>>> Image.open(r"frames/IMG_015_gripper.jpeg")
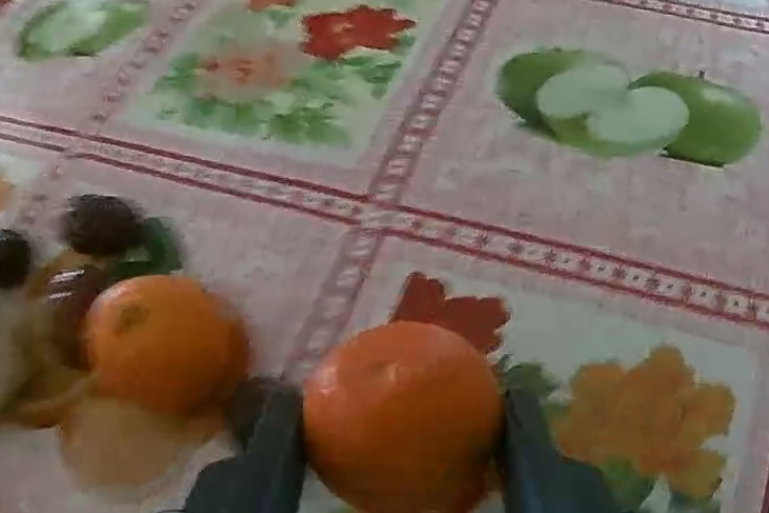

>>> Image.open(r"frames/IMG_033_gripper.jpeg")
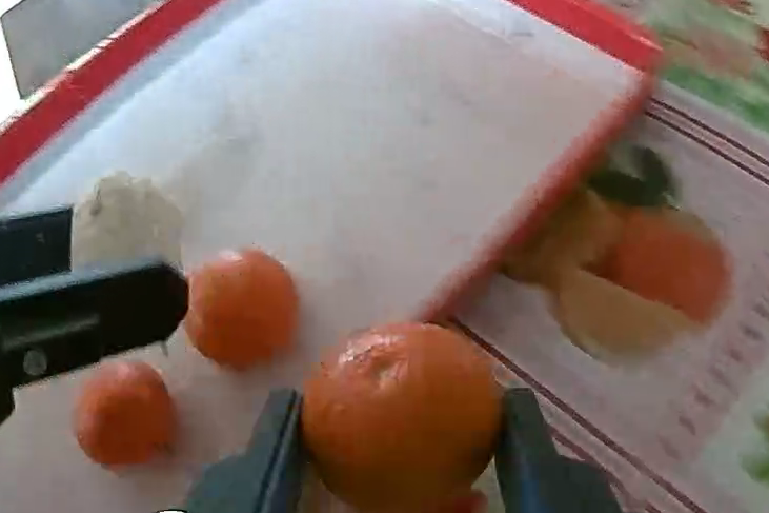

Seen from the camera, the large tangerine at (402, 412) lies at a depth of 4.0 inches.
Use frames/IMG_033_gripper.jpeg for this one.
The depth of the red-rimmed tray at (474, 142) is 9.1 inches.
